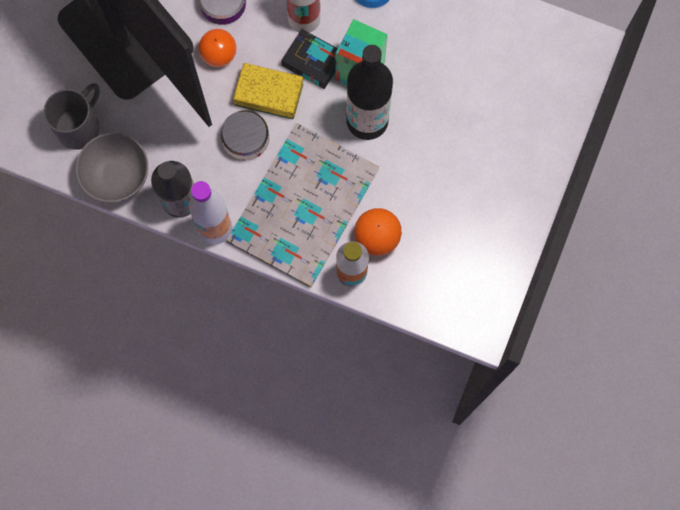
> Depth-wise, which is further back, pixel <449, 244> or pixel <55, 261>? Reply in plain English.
Pixel <55, 261> is the more distant one.
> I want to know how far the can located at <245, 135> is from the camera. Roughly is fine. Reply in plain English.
2.1 metres from the camera.
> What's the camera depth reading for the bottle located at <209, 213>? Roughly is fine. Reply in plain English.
2.0 metres, roughly.
